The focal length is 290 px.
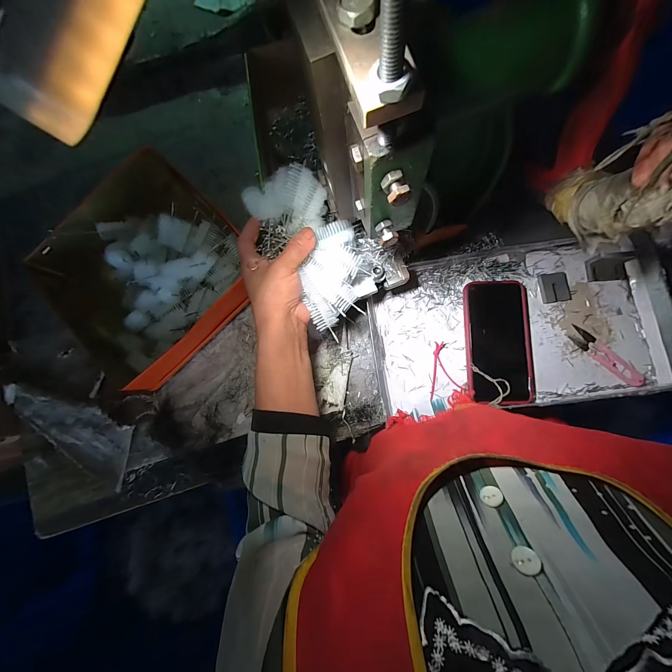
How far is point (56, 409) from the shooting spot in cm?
44.2

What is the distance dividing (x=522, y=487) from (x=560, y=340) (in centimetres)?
28.5

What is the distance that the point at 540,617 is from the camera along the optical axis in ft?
0.425

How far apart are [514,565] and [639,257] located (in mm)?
430

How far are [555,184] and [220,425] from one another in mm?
479

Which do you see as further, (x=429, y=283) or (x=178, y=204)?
(x=178, y=204)

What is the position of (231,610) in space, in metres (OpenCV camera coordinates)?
(-0.080, 0.210, 0.220)

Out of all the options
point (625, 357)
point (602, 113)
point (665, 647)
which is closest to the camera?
point (665, 647)

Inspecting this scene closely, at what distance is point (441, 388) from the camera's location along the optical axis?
1.281 feet

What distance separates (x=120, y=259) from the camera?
1.320ft

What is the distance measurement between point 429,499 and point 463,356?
243mm

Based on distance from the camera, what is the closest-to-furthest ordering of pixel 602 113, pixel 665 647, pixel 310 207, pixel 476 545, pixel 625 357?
pixel 665 647, pixel 476 545, pixel 602 113, pixel 310 207, pixel 625 357

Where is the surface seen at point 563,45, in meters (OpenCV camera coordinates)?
(0.141, -0.180, 0.179)

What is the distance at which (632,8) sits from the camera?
17.7 centimetres

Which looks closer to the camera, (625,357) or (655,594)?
(655,594)

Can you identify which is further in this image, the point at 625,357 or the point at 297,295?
the point at 625,357

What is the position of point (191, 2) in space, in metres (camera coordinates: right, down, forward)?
(-0.265, -0.612, 0.528)

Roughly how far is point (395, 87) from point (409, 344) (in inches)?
12.34

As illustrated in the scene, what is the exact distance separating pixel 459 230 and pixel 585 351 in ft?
0.749

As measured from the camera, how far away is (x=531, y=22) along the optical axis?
0.578 feet

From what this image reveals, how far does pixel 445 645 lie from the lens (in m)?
0.132

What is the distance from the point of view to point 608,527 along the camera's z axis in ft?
0.494

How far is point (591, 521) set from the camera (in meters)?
0.155
